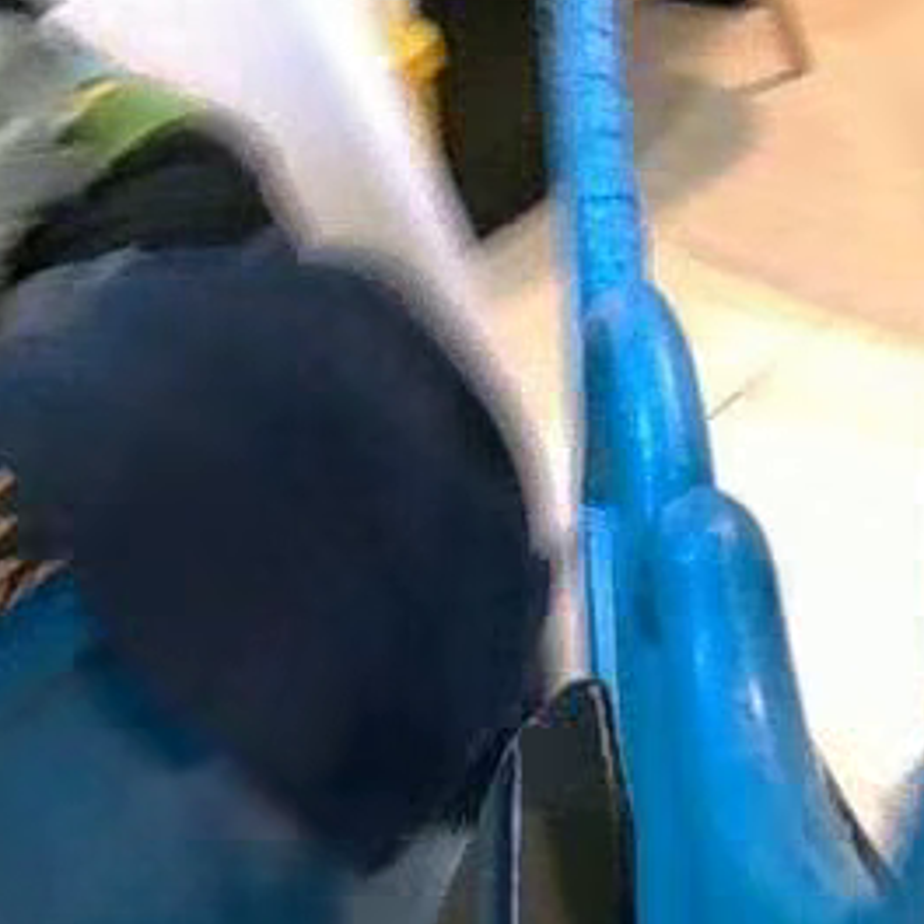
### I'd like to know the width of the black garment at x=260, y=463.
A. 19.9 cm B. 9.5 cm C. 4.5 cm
B

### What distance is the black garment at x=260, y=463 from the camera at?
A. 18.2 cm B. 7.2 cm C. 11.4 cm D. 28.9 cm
D

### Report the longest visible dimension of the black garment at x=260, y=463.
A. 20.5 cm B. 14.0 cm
B

